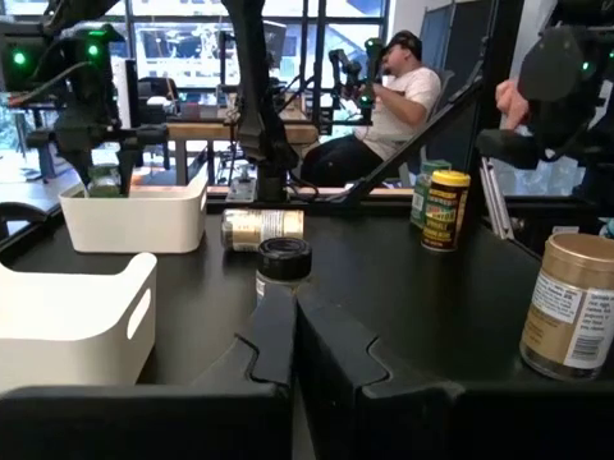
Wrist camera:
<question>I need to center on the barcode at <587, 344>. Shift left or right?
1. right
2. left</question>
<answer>1</answer>
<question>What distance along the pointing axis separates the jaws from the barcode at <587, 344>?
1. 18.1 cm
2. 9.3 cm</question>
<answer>1</answer>
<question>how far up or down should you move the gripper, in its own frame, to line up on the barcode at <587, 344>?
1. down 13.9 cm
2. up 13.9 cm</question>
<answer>1</answer>
